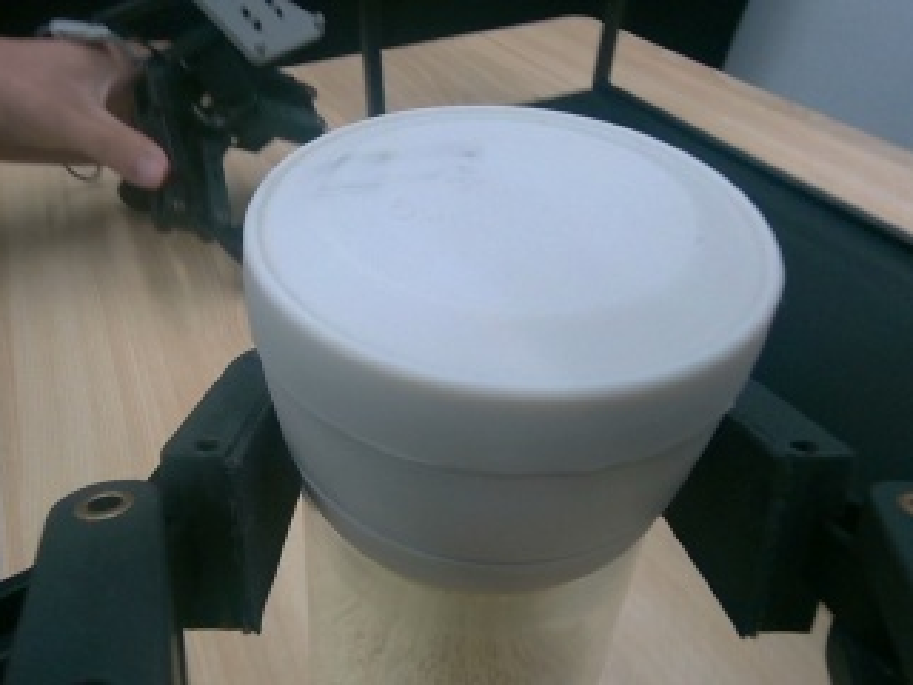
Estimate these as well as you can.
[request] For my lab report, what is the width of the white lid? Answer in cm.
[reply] It measures about 5.0 cm.
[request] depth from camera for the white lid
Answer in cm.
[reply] The white lid sits about 6.3 cm away.
